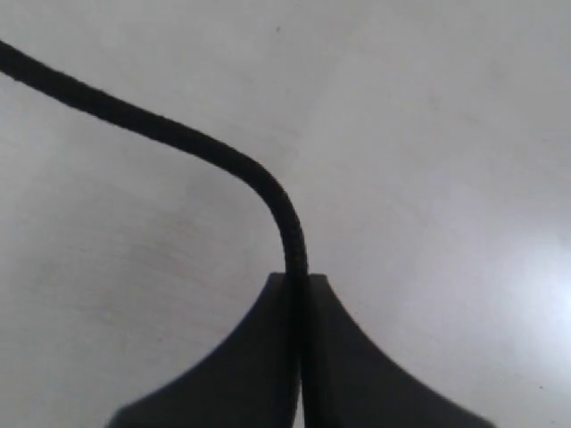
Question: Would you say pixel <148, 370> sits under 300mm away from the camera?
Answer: yes

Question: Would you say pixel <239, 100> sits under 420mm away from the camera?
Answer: yes

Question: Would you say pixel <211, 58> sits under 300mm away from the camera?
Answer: yes

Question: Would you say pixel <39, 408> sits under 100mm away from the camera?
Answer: no

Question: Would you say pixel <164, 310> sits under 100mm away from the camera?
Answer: no

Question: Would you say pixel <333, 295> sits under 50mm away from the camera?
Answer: no

